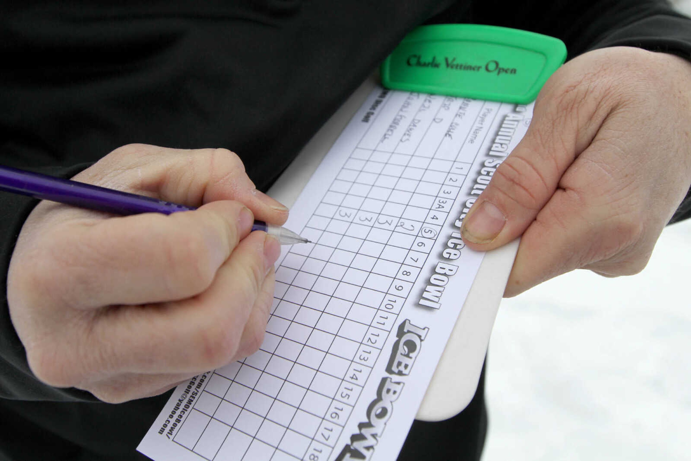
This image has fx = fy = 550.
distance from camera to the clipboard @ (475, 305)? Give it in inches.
7.7
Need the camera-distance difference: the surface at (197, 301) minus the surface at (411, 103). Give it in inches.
-4.7
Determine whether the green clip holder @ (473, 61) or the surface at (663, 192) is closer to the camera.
surface at (663, 192)
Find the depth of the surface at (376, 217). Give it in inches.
9.2
